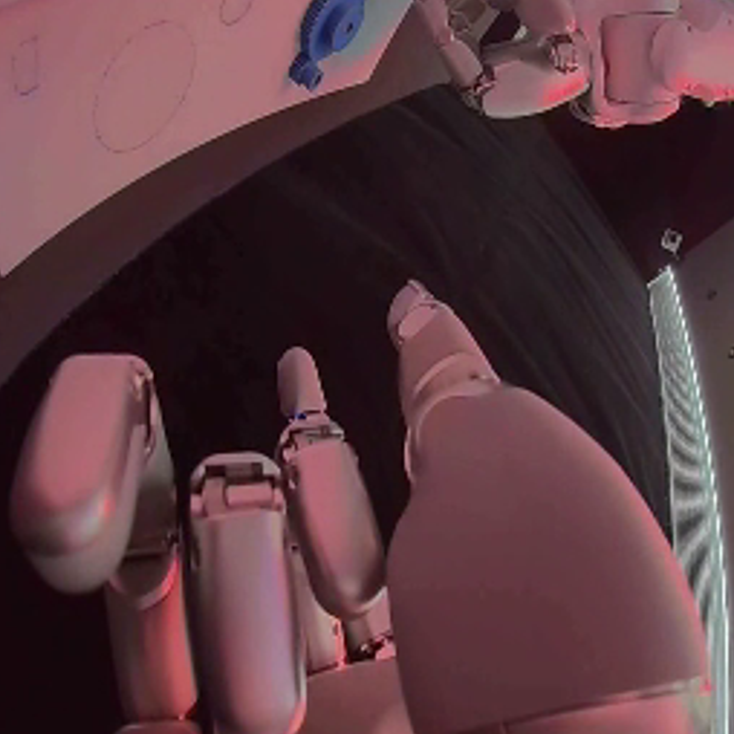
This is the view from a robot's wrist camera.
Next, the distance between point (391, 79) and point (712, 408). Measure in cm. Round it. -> I get 234 cm.
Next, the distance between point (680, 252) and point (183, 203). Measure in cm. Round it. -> I get 349 cm.
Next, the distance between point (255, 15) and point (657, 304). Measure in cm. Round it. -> I get 320 cm.
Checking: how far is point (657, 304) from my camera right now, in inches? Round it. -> I'd estimate 96 in.
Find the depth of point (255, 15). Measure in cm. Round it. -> 20 cm.
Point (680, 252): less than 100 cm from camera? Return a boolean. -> False
